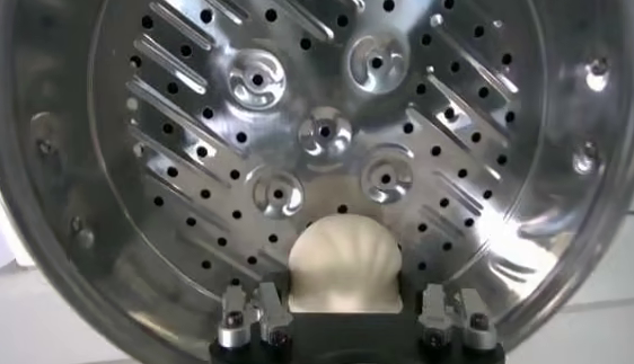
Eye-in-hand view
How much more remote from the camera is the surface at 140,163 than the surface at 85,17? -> about 4.1 cm
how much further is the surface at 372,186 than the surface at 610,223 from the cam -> about 6.0 cm
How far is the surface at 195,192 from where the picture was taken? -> about 24.8 cm
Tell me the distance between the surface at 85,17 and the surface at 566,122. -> about 27.3 cm
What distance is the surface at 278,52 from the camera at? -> about 22.1 cm
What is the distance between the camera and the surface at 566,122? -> about 21.4 cm
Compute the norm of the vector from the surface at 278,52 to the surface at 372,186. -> about 10.2 cm
